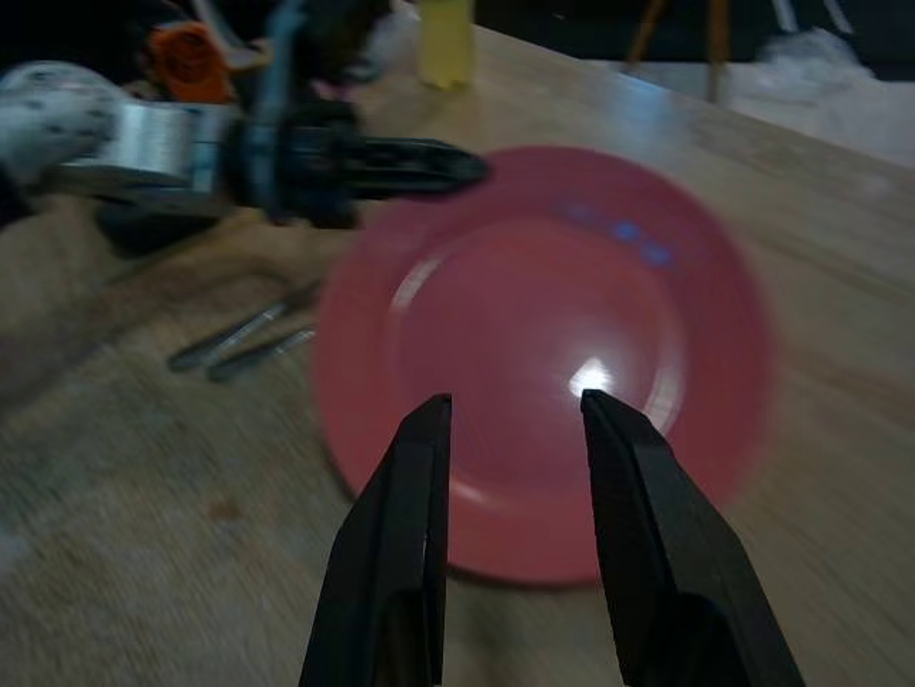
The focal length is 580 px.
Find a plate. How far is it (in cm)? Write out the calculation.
Location: (543, 359)
Endpoints: (334, 466), (752, 272)
Size in pixels = √((752 - 334)² + (466 - 272)²) = 461 px
Real size ≈ 22.1 cm
Depth = focal length · real size / size in pixels = 580 · 22.1 / 461 = 27.8 cm
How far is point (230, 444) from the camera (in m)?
0.301
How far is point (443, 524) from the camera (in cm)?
8.0
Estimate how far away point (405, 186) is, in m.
0.301
